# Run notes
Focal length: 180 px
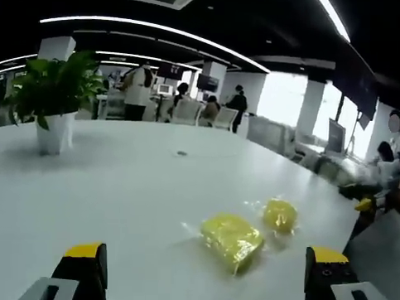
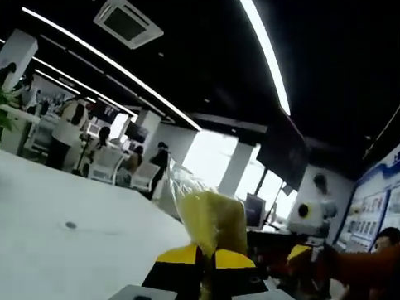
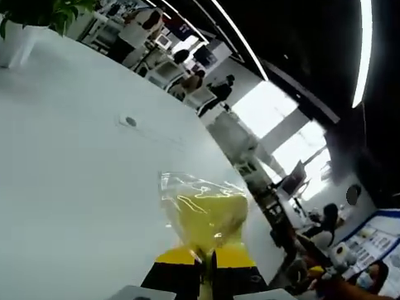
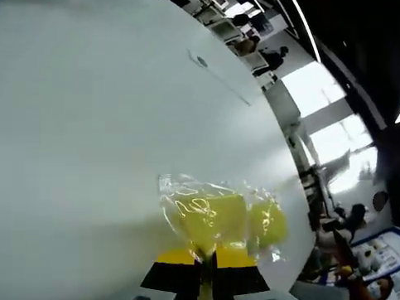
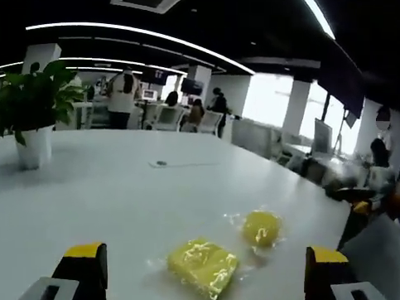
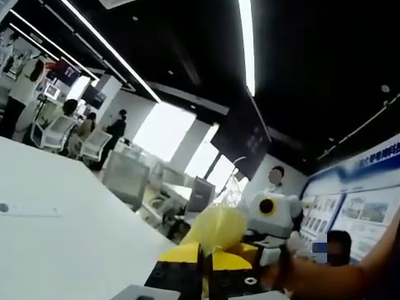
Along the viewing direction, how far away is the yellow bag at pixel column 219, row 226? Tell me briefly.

Looks like 11.4 centimetres.

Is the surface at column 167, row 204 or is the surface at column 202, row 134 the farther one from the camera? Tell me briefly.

The surface at column 202, row 134 is further.

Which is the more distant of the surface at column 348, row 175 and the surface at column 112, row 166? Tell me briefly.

The surface at column 348, row 175 lies farther out.

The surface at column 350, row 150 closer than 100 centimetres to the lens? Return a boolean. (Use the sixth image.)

False

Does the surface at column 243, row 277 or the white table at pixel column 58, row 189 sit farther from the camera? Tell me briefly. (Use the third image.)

It's the white table at pixel column 58, row 189.

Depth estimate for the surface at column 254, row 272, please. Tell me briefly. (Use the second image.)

Somewhere near 6.5 centimetres.

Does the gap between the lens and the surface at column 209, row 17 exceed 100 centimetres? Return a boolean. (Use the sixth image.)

True

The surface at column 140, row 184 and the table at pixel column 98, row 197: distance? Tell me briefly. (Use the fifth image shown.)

My estimate is 12.7 centimetres.

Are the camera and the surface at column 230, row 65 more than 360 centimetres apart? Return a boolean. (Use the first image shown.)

True

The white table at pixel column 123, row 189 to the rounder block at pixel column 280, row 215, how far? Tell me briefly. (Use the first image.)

I get 34.2 centimetres.

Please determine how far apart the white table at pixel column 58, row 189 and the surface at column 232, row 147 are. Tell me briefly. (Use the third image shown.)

Around 154.1 centimetres.

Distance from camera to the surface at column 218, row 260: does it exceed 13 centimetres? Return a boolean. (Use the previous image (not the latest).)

True

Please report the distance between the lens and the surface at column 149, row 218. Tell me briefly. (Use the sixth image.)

That's 148.0 centimetres.

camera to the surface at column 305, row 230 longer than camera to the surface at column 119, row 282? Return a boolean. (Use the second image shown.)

False

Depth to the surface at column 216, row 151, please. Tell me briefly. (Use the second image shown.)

Depth: 509.6 centimetres.

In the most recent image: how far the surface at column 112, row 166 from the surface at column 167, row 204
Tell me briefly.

About 103.8 centimetres.

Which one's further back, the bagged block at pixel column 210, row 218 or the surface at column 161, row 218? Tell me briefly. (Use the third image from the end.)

That's the surface at column 161, row 218.

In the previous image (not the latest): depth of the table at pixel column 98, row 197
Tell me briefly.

Maybe 33.9 centimetres.

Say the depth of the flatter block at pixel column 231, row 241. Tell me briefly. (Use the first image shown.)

23.2 centimetres, roughly.

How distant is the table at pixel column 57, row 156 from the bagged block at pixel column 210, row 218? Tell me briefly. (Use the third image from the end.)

About 12.8 centimetres apart.

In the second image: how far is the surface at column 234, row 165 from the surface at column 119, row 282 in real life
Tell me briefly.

Looks like 454.9 centimetres.

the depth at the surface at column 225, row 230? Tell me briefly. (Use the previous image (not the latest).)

It's roughly 33.9 centimetres from the lens.

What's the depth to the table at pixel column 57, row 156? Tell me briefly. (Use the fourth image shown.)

Roughly 10.4 centimetres.

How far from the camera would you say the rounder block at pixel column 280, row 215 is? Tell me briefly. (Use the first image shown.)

32.3 centimetres or so.

